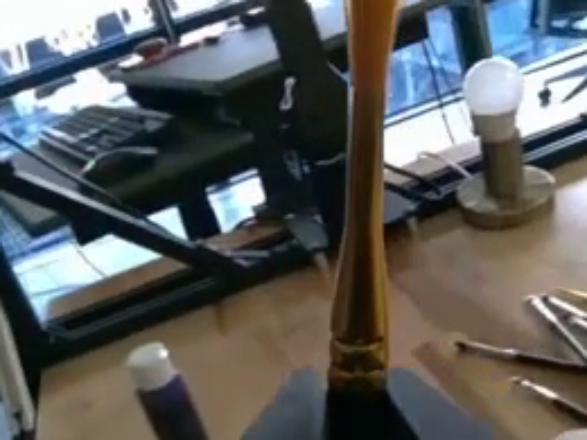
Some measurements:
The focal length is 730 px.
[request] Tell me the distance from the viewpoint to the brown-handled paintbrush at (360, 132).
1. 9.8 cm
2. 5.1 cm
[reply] 1.
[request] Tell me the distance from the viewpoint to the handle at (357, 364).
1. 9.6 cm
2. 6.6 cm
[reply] 1.
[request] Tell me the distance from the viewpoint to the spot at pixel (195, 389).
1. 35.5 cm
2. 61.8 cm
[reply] 2.
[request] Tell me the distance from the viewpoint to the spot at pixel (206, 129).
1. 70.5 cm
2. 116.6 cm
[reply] 2.
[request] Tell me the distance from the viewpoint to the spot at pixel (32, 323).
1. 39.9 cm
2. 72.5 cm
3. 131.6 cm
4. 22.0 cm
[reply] 2.
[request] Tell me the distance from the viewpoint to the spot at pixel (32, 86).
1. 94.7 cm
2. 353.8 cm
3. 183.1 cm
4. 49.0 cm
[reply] 2.
